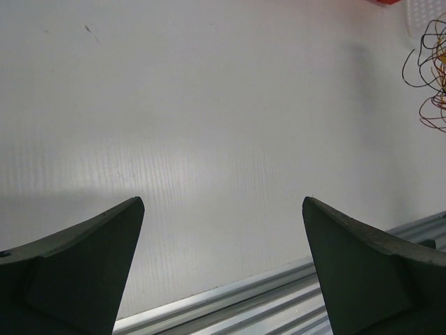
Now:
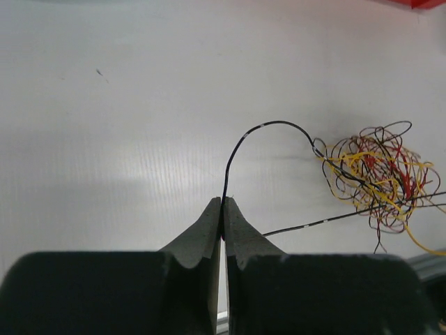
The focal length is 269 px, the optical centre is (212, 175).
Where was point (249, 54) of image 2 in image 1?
[239, 29]
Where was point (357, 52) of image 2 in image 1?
[333, 39]
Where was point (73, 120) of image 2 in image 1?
[59, 77]
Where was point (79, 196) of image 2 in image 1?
[65, 162]
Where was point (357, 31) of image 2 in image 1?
[332, 20]
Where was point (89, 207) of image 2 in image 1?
[77, 175]
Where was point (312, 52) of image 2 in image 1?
[295, 34]
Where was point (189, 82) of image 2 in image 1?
[182, 49]
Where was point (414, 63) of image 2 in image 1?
[379, 55]
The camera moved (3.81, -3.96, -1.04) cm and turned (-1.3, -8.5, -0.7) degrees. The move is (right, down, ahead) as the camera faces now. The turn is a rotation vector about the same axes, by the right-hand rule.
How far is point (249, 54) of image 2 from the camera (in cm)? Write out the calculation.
Match in image 1: (239, 29)
Lens distortion: small
Without the rotation = (239, 29) rotated by (1.3, 8.5, 0.7) degrees = (283, 17)
Shift in y = 17 - 54 = -37 px
Pixels from centre = 17 - 175 = -158 px
Depth = (focal length × move down - pixels from centre × move ahead) / shift = (269 × (-3.96) - (-158) × (-1.04)) / (-37) = (-1065.24 - 164.32) / (-37) = -1229.56 / (-37) = 33.2 cm
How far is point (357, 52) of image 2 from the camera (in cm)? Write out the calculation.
Match in image 1: (333, 39)
Lens distortion: too large to triangulate
Depth by eye ≈ 38.4 cm
